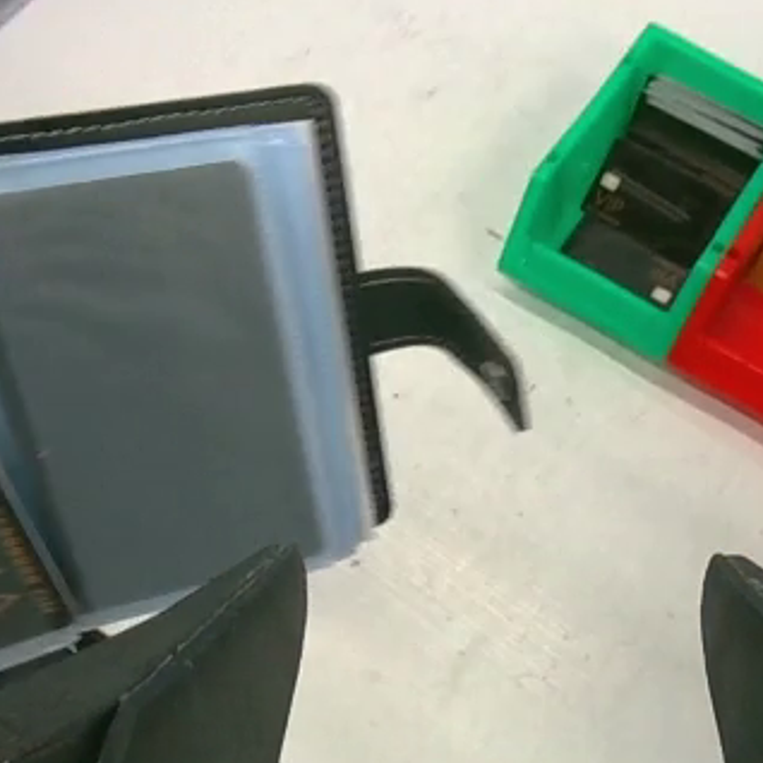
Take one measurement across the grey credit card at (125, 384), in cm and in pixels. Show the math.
True size ≈ 5.1 cm
Edge pixels: (13, 410), (284, 348)
Size in pixels = √((284 − 13)² + (410 − 348)²) = 278 px
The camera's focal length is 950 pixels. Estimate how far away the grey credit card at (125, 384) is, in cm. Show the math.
Distance = focal length × true size / size in pixels = 950 × 5.1 / 278 = 17.4 cm
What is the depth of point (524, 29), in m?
0.69
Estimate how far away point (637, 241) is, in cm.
62.8
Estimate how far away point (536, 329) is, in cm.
61.1
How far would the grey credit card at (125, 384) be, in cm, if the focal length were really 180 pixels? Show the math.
Distance = focal length × true size / size in pixels = 180 × 5.1 / 278 = 3.3 cm
